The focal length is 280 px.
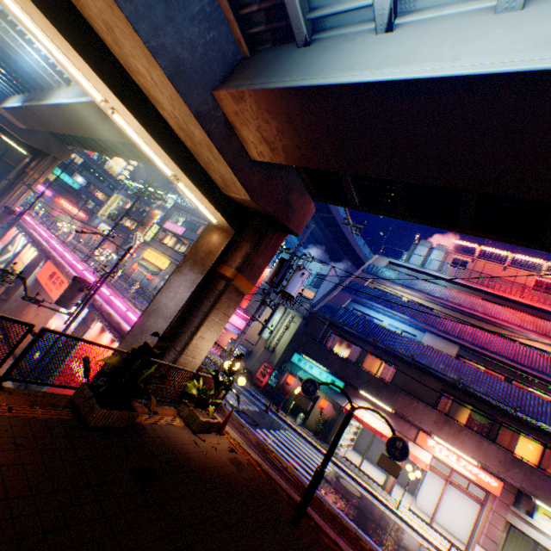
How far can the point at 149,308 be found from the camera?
34.7ft

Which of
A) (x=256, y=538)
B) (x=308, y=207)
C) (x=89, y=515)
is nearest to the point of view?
(x=89, y=515)

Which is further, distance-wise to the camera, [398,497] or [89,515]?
[398,497]

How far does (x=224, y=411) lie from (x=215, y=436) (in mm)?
3362

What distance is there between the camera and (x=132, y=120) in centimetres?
701

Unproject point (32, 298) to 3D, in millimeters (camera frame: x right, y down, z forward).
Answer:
(-11387, 1068, 12898)

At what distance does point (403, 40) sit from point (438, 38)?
56 cm

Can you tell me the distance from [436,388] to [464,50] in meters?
18.3

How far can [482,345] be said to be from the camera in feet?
59.0

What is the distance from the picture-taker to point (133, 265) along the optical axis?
36.3 metres

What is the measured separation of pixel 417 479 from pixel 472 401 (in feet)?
27.9

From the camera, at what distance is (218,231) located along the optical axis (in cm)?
1106

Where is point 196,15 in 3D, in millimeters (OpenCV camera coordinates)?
(-1650, -5454, 5770)

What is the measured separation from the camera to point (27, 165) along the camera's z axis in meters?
28.9

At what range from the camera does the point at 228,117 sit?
719 centimetres

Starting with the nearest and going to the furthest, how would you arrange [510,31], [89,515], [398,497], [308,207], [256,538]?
1. [510,31]
2. [89,515]
3. [256,538]
4. [308,207]
5. [398,497]

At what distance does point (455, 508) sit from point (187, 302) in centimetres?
2020

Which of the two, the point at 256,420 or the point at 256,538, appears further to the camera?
the point at 256,420

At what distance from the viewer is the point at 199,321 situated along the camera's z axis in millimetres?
9867

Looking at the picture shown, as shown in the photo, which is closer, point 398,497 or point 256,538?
point 256,538

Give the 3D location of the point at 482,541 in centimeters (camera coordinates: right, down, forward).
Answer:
(999, 1286, 1330)

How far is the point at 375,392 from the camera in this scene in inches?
679

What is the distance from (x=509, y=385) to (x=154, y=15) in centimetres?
2173
